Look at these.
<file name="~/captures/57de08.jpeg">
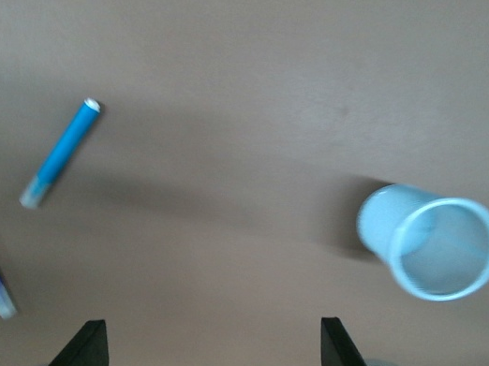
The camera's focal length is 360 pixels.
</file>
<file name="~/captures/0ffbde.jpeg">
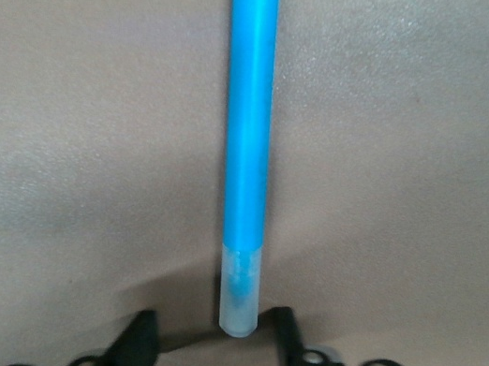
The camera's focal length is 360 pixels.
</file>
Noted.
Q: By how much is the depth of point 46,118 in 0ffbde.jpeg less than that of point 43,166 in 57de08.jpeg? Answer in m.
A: 0.229 meters.
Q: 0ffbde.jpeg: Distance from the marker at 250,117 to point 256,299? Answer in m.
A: 0.070 meters.
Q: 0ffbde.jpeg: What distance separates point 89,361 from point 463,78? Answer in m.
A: 0.165 meters.
